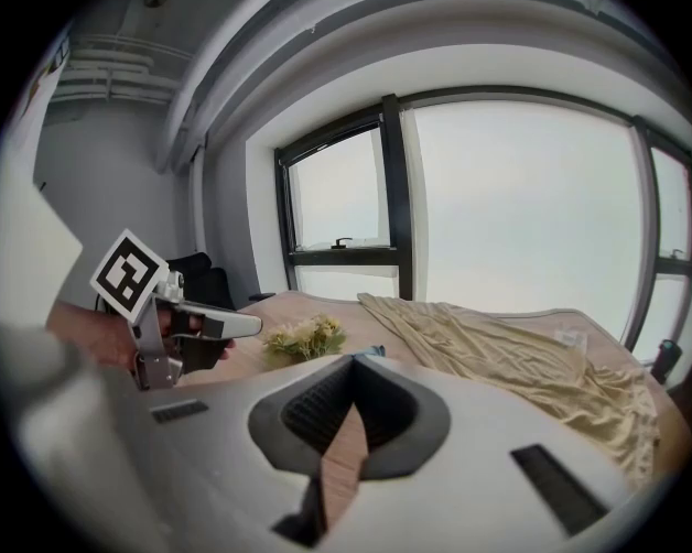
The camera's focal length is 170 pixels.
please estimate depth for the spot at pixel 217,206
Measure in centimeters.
The depth of the spot at pixel 217,206 is 122.8 centimeters.

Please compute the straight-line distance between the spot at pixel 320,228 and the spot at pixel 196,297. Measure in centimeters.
The distance separating the spot at pixel 320,228 and the spot at pixel 196,297 is roughly 101.1 centimeters.

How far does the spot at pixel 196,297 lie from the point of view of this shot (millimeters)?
From the viewpoint of this photo, the spot at pixel 196,297 is 930 millimeters away.

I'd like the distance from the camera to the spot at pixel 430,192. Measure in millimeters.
Looking through the camera, the spot at pixel 430,192 is about 758 millimeters away.

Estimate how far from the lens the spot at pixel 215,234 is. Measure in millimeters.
From the lens, the spot at pixel 215,234 is about 1339 millimeters away.

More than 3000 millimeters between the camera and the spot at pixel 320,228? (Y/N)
N

